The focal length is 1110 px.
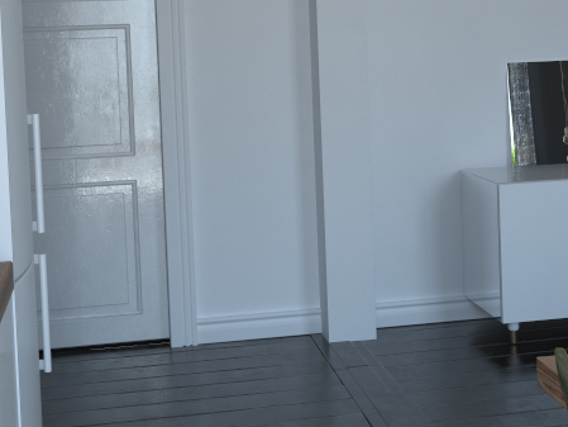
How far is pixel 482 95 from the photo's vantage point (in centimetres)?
534

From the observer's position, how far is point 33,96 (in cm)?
507

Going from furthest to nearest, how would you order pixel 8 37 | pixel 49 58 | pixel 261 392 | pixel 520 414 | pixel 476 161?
pixel 476 161 → pixel 49 58 → pixel 261 392 → pixel 520 414 → pixel 8 37

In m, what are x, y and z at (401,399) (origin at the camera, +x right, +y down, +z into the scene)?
(0.46, 0.71, 4.38)

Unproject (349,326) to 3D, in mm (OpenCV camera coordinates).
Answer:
(305, 511, 5200)

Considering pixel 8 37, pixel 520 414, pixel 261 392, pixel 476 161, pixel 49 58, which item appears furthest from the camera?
pixel 476 161

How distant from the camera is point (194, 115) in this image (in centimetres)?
514

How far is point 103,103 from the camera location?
5.12 m

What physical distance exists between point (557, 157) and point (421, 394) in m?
1.58

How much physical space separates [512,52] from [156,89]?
5.66 feet

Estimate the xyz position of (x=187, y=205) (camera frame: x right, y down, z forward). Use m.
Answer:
(-0.44, -0.04, 5.17)

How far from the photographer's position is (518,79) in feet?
17.5

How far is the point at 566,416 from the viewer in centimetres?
412

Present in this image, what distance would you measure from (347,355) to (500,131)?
52.6 inches

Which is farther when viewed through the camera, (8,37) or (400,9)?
(400,9)

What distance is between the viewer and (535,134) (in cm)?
537

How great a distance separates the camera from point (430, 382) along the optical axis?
4581 millimetres

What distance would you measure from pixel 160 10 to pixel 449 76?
141cm

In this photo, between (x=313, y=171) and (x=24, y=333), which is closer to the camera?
(x=24, y=333)

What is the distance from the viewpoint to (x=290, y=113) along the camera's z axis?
5.21 m

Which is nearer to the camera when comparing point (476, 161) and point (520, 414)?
point (520, 414)

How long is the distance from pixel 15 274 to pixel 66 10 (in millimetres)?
2381

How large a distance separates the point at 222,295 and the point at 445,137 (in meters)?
1.30
